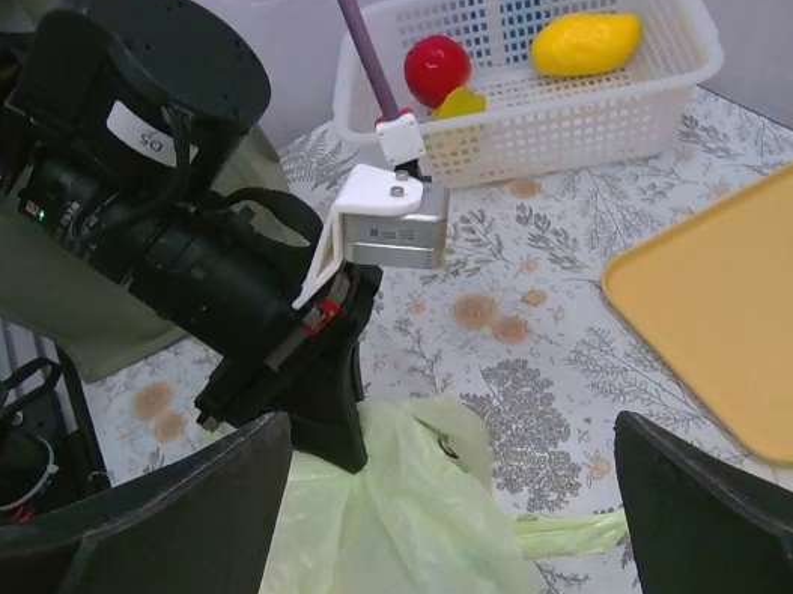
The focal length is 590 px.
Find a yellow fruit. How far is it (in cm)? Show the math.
Position in the image: (584, 44)
Endpoints: (533, 45), (638, 45)
Span in pixels = 638 − 533 = 105 px
Physical span ≈ 11.4 cm
Distance = focal length × physical span ÷ span in pixels = 590 × 11.4 ÷ 105 = 64.1 cm
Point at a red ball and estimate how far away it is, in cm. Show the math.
Position in the image: (437, 62)
Endpoints: (411, 88), (461, 46)
Span in pixels = √((461 − 411)² + (88 − 46)²) = 65 px
Physical span ≈ 7.0 cm
Distance = focal length × physical span ÷ span in pixels = 590 × 7.0 ÷ 65 = 63.5 cm
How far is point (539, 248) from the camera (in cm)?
54.8
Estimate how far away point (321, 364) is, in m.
0.284
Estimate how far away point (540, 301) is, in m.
0.513
